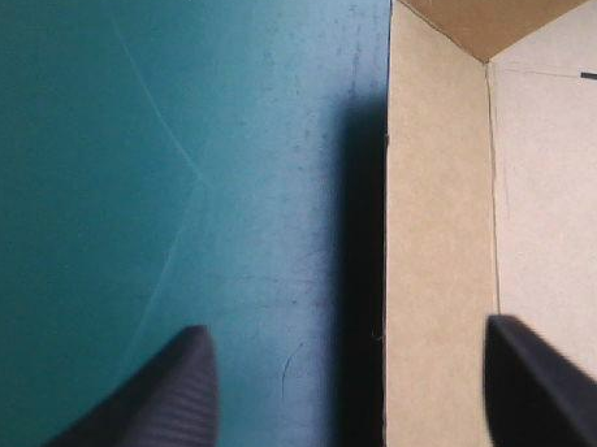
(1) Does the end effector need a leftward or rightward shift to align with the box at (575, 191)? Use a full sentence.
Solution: With the gripper as reference, the box at (575, 191) sits to the right.
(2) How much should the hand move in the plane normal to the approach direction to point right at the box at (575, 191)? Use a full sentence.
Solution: It's 13.2 cm right and 5.4 cm down in the gripper's frame.
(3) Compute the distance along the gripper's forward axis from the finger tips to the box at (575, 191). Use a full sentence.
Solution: Measured along the approach axis, the fingertips are short of the box at (575, 191) by 24.2 cm.
